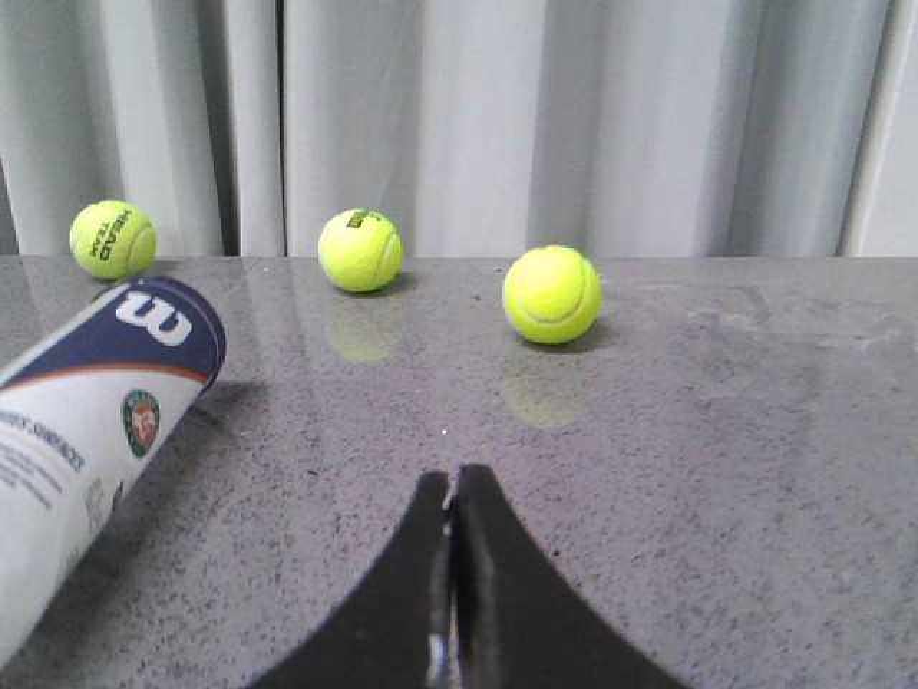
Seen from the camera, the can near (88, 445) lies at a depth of 279 millimeters.
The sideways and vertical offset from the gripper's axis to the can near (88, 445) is 148 millimeters left and 70 millimeters down.
